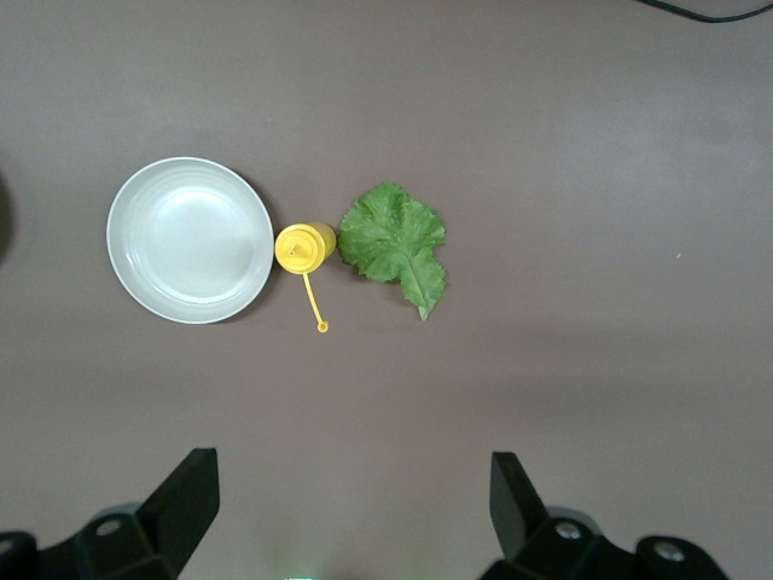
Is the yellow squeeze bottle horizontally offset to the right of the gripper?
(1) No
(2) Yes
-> 1
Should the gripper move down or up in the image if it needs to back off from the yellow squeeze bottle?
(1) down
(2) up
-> 1
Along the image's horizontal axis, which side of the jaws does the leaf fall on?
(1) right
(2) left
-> 1
